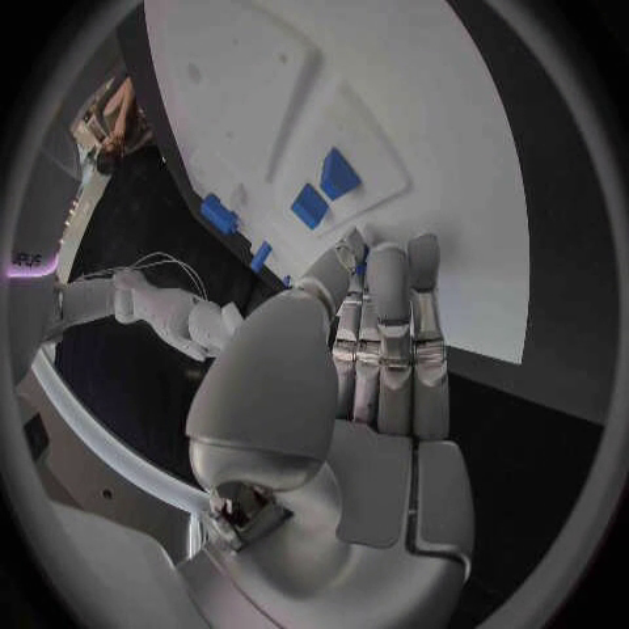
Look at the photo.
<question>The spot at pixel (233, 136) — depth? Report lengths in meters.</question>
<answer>0.105</answer>
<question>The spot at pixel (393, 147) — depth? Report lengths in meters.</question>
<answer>0.065</answer>
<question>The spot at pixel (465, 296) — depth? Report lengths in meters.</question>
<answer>0.102</answer>
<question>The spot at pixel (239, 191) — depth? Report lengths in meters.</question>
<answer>0.175</answer>
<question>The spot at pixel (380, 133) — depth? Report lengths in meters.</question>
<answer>0.063</answer>
